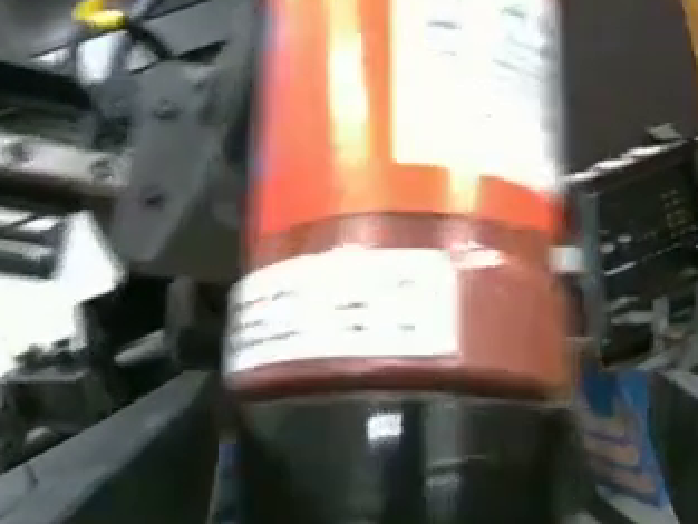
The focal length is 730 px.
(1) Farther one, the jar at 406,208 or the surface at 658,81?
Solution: The more distant is the surface at 658,81.
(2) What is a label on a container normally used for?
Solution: It tells people what is inside and often how to use it.
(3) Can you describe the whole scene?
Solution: A reddish-orange cylindrical container with white labels and a black end fills the middle of a blurry close-up. Dark mechanical parts surround it, with a bright area on the left and what looks like electronic equipment on the right.
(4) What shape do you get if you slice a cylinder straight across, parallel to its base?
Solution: You get a circle the same size as the base.
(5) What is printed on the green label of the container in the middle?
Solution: The labels are white, not green, and their print is too blurry to read.
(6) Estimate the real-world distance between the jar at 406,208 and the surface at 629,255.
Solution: Around 232.9 cm, point to point.
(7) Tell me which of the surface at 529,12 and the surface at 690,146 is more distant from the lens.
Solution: The surface at 690,146 lies farther out.
